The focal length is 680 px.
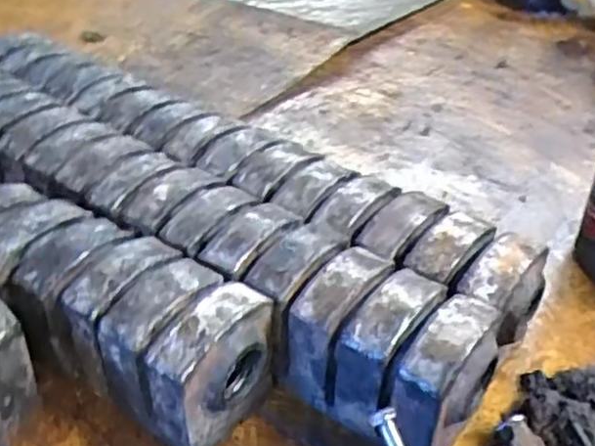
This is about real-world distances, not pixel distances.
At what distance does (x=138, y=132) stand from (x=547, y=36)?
1643 millimetres

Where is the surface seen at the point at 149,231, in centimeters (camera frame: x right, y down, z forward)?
(-20.6, 1.2, 94.8)

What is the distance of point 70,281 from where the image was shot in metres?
0.851

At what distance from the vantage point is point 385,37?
2.228 metres

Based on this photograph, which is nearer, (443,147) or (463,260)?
(463,260)

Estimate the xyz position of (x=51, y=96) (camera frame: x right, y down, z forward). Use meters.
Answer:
(-0.455, -0.233, 1.268)

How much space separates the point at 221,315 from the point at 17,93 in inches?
28.47

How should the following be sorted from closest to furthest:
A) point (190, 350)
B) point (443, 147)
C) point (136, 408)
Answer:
1. point (190, 350)
2. point (136, 408)
3. point (443, 147)

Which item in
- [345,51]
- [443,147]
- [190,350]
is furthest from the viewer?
[345,51]

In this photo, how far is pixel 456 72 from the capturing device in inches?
76.44

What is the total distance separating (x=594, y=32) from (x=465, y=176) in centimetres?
118.0

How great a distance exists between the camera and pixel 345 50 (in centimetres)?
203.6

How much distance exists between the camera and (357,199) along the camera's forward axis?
3.322 ft

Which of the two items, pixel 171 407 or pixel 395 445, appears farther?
pixel 171 407

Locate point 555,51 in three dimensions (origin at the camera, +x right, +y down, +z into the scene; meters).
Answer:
(0.804, -0.532, 2.197)

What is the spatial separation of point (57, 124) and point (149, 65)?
79.2 cm

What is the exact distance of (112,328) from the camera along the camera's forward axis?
2.562 ft

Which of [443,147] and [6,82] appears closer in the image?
[6,82]

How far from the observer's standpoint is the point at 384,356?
2.563 feet

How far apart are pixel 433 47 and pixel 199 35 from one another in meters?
0.725

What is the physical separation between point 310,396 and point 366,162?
694 mm

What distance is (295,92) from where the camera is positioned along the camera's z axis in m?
1.770

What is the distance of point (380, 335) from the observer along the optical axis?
79.3cm
